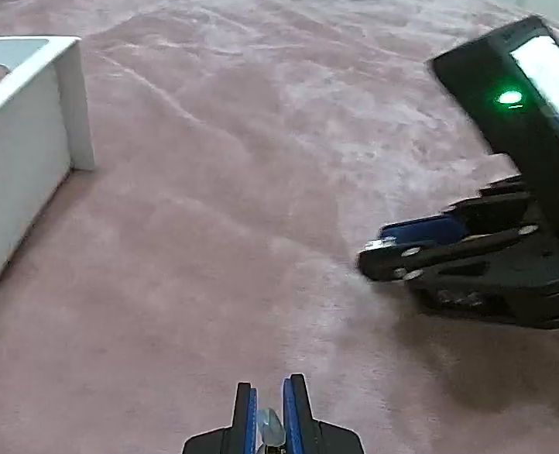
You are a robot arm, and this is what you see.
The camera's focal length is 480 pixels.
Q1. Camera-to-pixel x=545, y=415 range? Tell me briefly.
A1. Approximately 19.2 cm.

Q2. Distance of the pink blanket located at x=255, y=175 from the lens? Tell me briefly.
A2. 31.3 cm.

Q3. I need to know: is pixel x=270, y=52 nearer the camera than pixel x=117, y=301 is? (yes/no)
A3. No.

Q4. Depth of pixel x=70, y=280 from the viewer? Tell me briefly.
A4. 24.0 cm, roughly.

